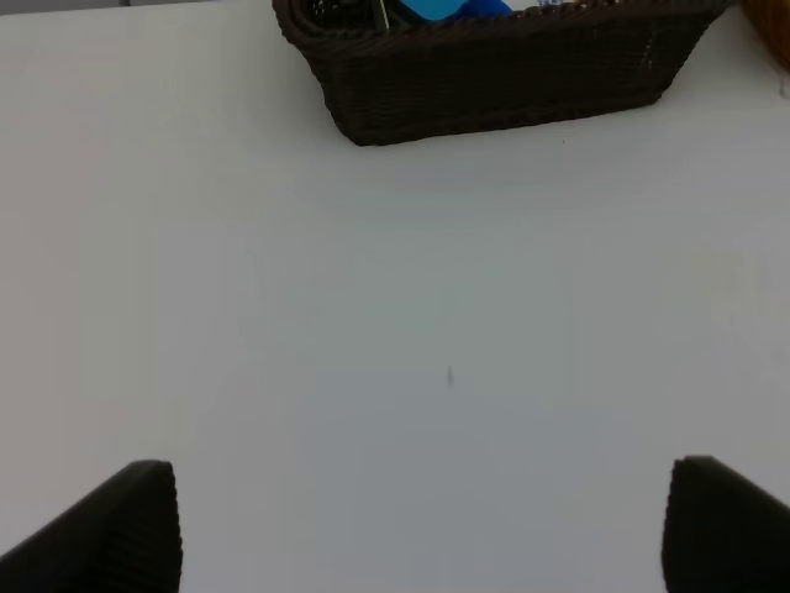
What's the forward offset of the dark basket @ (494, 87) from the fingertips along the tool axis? Approximately 41.3 cm.
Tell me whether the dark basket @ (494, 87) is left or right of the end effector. Right, I think.
